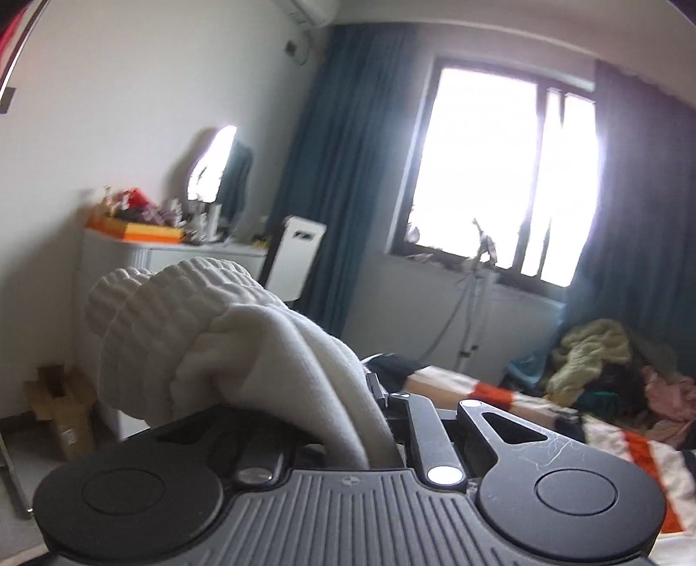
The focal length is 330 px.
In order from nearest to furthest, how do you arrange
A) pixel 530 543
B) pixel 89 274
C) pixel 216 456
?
pixel 530 543 → pixel 216 456 → pixel 89 274

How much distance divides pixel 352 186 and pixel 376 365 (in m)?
1.457

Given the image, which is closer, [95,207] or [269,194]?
[95,207]

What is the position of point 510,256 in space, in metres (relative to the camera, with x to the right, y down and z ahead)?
(0.939, -0.284, 1.759)

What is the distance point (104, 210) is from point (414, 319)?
1.606m

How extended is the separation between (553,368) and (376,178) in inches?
55.77

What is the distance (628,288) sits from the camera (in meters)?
1.275

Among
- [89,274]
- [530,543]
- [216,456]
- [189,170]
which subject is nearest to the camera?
[530,543]

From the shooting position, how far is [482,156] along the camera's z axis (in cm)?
176.8

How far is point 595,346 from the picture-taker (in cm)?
116.6

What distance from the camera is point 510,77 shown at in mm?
1612

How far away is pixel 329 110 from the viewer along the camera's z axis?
6.121 ft

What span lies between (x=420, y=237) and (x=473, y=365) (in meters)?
0.829

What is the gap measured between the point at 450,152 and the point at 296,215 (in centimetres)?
106.6

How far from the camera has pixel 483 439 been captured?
74 millimetres

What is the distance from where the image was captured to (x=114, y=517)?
0.038m

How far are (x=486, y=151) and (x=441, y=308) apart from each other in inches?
40.83

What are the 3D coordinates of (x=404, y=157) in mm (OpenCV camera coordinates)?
(313, -891, 1825)

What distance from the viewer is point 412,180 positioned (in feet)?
6.270

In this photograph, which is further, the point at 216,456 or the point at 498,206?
the point at 498,206

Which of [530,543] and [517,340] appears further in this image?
[517,340]

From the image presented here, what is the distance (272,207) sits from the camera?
2025 mm

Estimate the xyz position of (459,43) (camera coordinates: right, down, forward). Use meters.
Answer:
(0.720, -1.765, 1.586)
